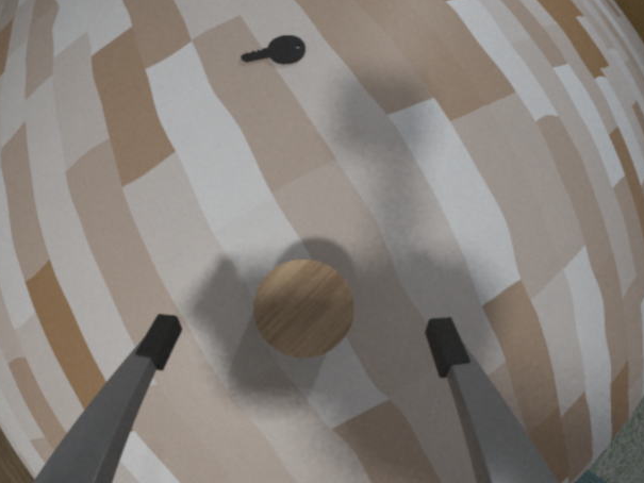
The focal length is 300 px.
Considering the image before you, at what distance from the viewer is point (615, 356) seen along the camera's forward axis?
0.590 feet

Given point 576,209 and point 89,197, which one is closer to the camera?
point 89,197

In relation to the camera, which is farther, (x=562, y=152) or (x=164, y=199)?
(x=562, y=152)

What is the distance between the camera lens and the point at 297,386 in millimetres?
158

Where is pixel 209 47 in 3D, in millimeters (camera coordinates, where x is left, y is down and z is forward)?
(79, -136, 166)

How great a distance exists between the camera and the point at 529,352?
171mm

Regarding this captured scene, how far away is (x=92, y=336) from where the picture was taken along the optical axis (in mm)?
149

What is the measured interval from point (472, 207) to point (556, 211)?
86mm

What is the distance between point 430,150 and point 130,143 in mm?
195

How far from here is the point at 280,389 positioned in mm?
158

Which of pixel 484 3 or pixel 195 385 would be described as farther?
pixel 484 3

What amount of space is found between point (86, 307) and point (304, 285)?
153 mm

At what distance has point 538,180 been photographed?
178 mm

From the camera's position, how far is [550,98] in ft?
0.610

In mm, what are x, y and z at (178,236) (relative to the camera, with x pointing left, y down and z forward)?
(84, -3, 158)

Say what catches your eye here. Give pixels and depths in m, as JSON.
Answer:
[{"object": "key", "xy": [279, 51], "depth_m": 0.166}, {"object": "cylinder", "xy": [303, 307], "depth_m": 0.130}]

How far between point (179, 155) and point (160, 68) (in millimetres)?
76

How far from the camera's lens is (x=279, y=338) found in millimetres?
128
